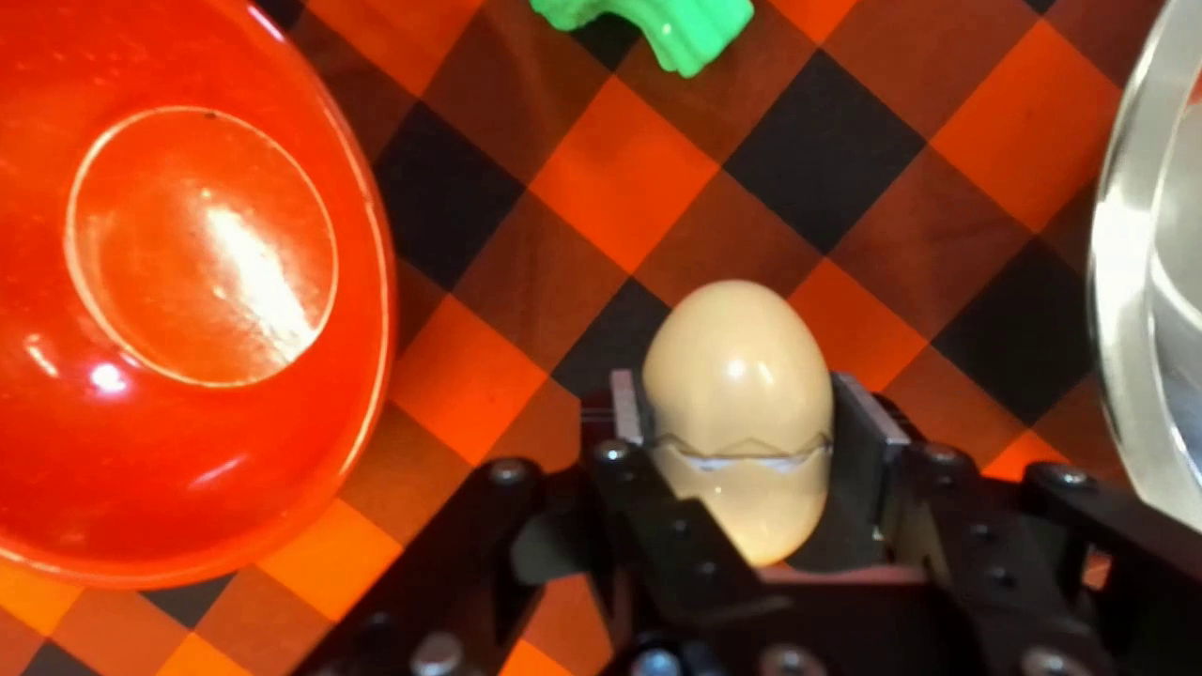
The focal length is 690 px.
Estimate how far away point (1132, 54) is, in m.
0.181
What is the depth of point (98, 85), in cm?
19.5
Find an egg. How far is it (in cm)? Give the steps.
Pixel: (736, 376)
Endpoints: (655, 431), (832, 415)
Size in pixels = √((832 - 655)² + (431 - 415)²) = 178 px
Physical size ≈ 3.9 cm
Depth = focal length × physical size / size in pixels = 690 × 3.9 / 178 = 15.1 cm
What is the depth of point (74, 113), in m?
0.199
